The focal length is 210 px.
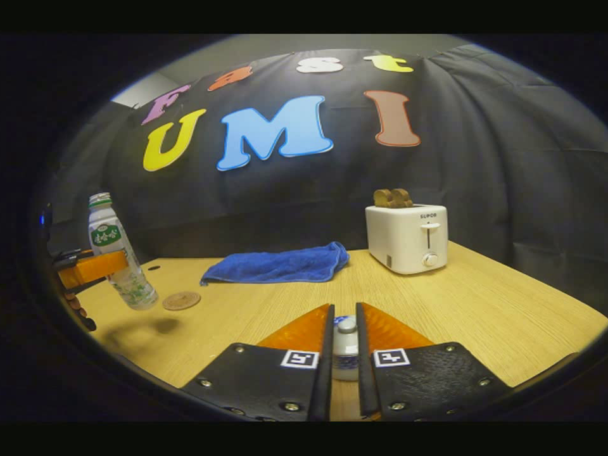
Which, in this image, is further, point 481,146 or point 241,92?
point 241,92

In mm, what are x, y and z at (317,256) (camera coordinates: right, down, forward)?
(31, 74, 459)

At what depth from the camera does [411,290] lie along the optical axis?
29.2 centimetres

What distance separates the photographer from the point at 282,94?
532mm

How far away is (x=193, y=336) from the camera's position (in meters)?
0.229

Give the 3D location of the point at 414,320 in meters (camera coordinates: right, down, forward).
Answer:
(0.141, 0.139, 0.208)

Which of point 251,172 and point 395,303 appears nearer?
point 395,303

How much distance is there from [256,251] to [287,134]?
42.4 cm

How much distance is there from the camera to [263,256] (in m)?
0.522

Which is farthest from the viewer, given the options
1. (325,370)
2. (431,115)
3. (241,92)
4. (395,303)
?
(241,92)

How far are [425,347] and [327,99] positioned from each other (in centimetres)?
69.3

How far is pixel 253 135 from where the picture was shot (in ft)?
1.825

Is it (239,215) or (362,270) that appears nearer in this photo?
(362,270)

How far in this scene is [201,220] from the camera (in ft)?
2.078

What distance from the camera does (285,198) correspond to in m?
0.581

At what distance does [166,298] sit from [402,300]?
1.612ft

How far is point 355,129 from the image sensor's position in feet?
1.710

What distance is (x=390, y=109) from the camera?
49.7cm

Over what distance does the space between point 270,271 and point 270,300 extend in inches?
4.48

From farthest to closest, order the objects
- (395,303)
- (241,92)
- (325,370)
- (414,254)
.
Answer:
1. (241,92)
2. (414,254)
3. (395,303)
4. (325,370)

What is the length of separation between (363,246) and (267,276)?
313mm

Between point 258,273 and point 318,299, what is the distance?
183mm

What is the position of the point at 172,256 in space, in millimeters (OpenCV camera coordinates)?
(-527, 122, 667)
